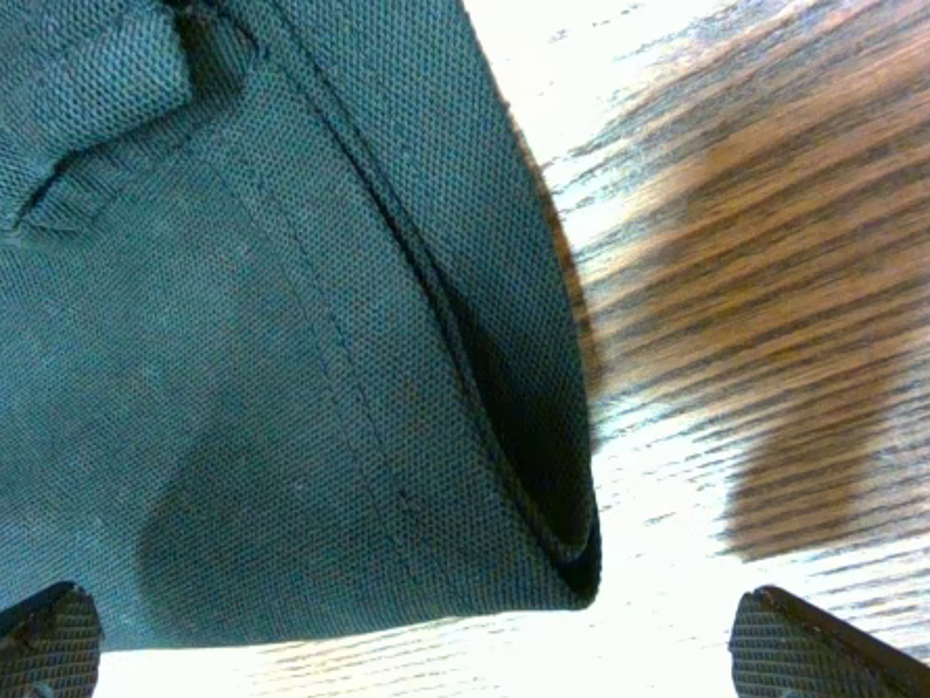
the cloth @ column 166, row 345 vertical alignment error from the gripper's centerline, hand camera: 27 millimetres up
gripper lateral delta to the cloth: 43 millimetres to the left
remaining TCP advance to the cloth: 36 millimetres
